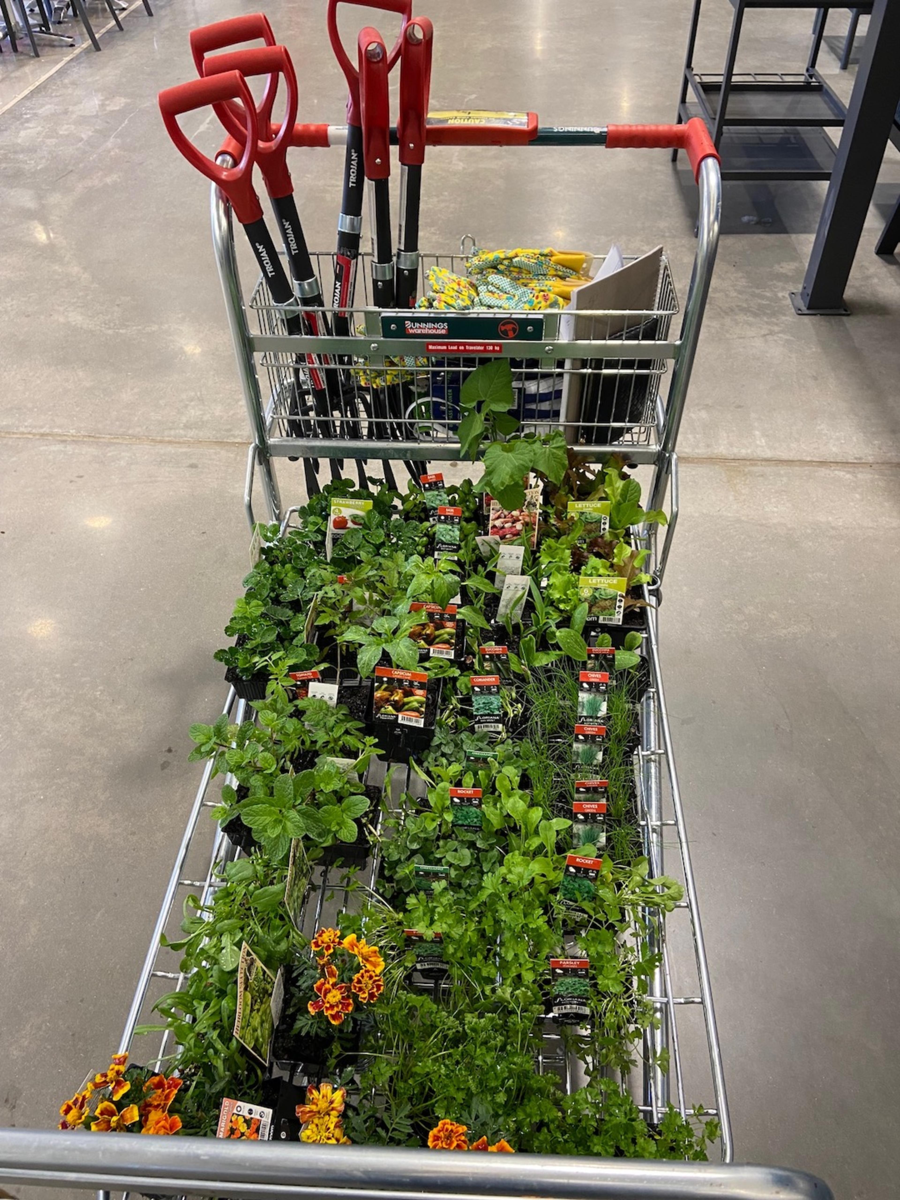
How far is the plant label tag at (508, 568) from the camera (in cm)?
189.7
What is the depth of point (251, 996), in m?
1.281
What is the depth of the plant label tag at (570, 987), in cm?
141.4
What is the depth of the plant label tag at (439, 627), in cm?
182.6
